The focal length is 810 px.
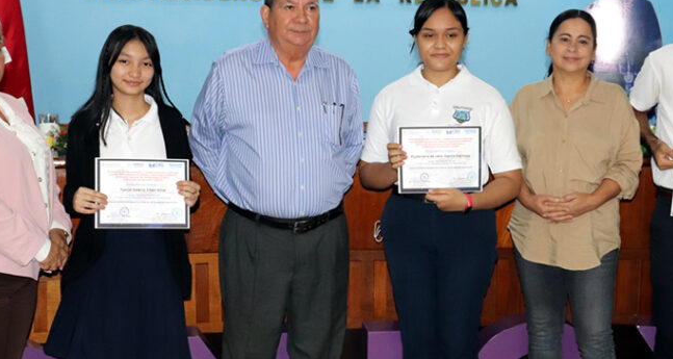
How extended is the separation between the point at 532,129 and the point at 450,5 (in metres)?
0.51

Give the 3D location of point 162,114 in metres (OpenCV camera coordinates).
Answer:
(-0.55, -0.21, 2.63)

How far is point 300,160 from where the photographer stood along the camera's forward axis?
2.60 meters

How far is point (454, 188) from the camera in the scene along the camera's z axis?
8.44 ft

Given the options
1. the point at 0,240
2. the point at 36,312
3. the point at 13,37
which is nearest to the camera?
the point at 0,240

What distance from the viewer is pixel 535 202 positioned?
8.73ft

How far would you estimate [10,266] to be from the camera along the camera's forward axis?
7.79ft

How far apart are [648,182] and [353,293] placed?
4.47ft

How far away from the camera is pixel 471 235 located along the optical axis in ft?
8.58

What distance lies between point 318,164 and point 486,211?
572mm

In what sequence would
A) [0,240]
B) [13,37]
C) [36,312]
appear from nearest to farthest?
[0,240] < [36,312] < [13,37]

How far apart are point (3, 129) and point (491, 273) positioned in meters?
1.54

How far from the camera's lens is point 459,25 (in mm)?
2575

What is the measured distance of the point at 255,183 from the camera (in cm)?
260

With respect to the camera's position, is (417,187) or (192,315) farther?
(192,315)

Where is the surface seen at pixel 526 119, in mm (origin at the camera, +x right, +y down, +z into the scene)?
(653, -207, 2730)

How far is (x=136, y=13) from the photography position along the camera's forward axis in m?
5.68

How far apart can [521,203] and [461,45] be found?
23.3 inches

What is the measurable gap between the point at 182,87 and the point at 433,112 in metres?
3.56

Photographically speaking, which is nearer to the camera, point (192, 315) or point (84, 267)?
point (84, 267)

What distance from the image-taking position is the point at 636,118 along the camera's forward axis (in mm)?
2772

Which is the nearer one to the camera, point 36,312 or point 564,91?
point 564,91

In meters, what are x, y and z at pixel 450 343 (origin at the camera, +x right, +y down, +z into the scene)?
(0.38, 0.55, 2.68)
